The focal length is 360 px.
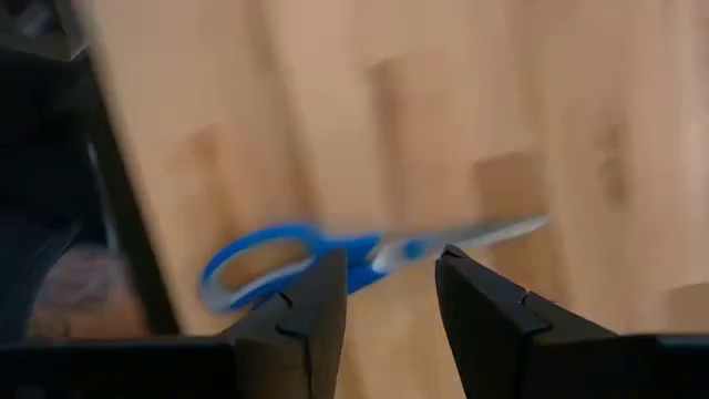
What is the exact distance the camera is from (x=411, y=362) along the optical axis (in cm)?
21.6

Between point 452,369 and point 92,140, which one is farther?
point 452,369

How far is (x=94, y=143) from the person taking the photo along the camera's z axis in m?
0.192

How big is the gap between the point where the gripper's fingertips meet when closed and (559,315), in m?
0.050

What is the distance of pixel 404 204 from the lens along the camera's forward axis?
0.658 feet

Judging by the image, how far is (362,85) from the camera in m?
0.190

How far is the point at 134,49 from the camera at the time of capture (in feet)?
0.607

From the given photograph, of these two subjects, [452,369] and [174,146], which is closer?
[174,146]

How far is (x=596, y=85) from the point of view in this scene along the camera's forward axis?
0.634 ft

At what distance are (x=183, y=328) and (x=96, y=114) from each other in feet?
0.417

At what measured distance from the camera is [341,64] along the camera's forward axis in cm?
18.8

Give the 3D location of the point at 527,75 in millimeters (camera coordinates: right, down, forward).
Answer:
(88, -67, 192)

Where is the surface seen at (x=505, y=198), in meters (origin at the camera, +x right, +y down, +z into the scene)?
(0.080, -0.001, 0.202)

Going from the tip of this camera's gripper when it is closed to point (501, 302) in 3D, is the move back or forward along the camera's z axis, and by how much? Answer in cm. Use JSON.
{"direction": "back", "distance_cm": 3.8}

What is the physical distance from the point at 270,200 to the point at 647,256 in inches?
8.64

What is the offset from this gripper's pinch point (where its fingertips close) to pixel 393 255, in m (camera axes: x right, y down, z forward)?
(0.007, 0.012, 0.095)

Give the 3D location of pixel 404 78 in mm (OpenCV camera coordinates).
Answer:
(22, -65, 190)

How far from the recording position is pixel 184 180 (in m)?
0.196

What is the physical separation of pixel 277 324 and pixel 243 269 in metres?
0.153

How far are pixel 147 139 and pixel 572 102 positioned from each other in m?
0.229

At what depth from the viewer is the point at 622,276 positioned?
21.1 centimetres

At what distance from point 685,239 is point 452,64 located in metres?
0.170

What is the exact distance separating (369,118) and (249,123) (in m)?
0.064

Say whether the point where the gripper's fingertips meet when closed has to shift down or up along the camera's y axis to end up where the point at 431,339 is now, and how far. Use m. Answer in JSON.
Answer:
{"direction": "down", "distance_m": 0.064}
